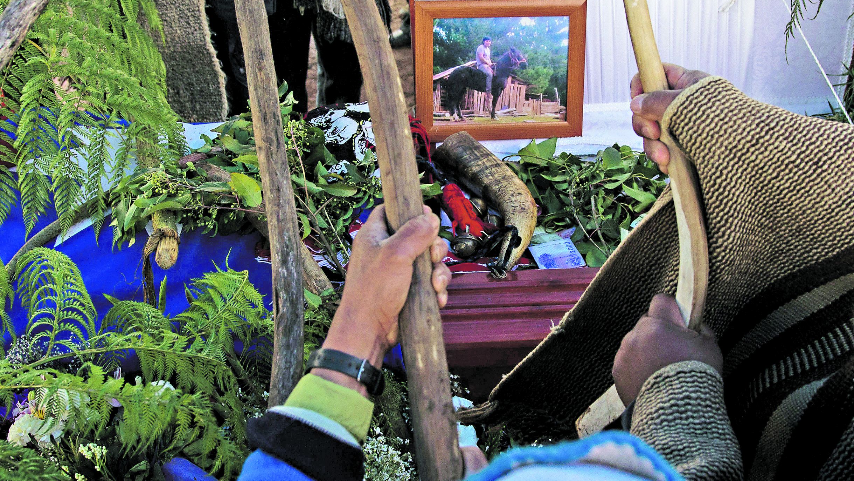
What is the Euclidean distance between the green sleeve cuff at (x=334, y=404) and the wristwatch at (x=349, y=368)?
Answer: Straight line: 0.04 m.
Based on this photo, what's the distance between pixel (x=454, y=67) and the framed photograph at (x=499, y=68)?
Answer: About 0.09 m apart.
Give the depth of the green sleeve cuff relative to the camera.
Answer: About 0.82 m.
